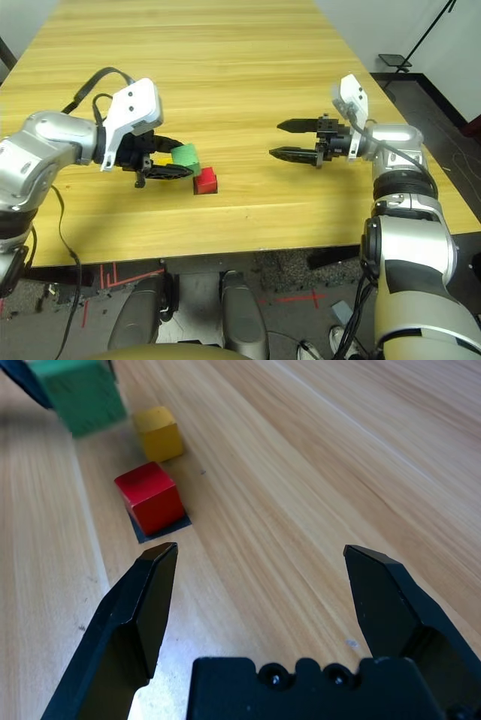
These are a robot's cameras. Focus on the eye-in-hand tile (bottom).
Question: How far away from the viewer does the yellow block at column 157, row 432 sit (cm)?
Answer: 29.5

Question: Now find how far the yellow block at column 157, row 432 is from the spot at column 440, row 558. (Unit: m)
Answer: 0.271

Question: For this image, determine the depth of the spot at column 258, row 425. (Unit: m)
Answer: 0.349

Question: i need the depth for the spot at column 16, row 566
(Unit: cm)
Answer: 24.8

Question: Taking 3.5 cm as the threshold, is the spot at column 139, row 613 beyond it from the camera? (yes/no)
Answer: Yes.

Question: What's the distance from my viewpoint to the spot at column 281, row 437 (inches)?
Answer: 13.0

